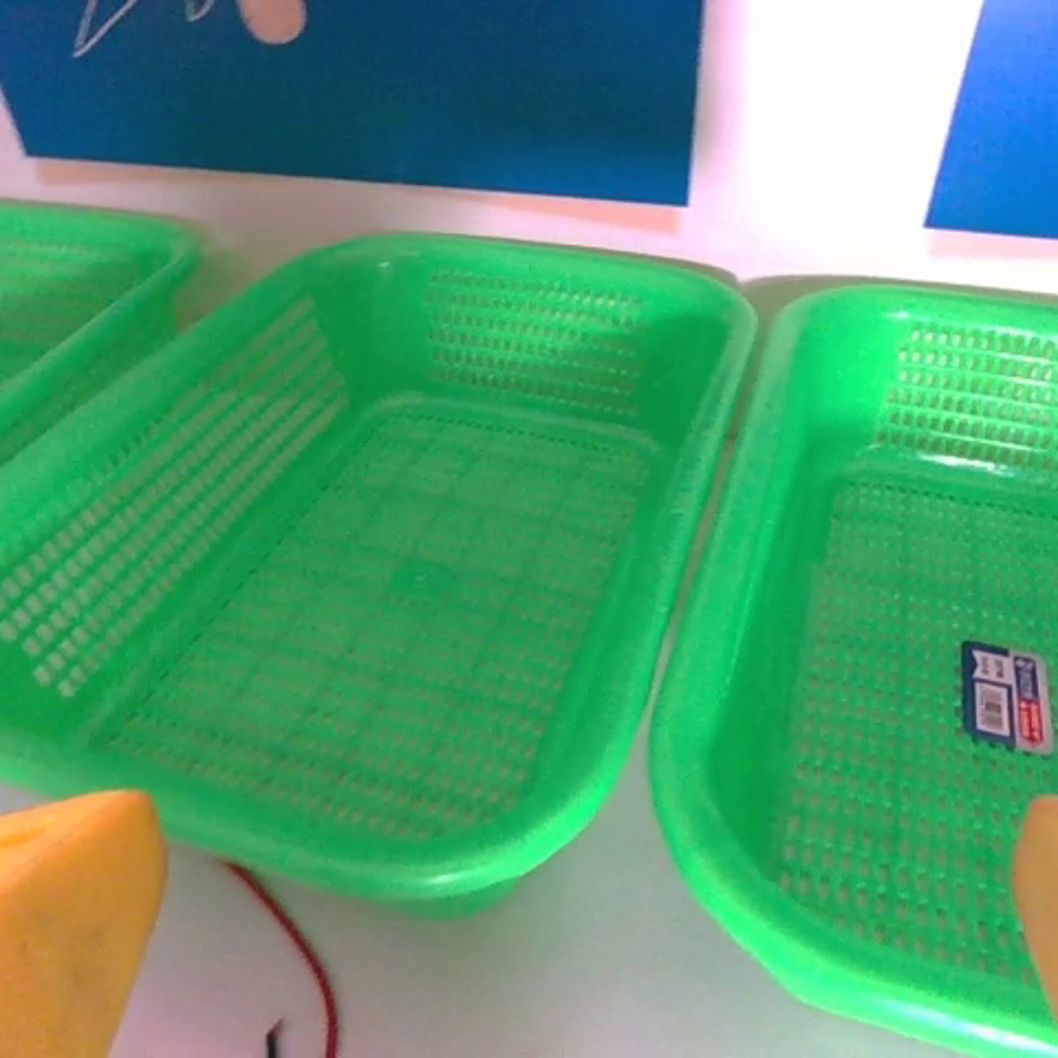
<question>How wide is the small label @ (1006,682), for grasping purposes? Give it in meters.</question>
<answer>0.037m</answer>
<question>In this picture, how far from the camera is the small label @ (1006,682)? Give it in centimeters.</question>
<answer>37.1cm</answer>
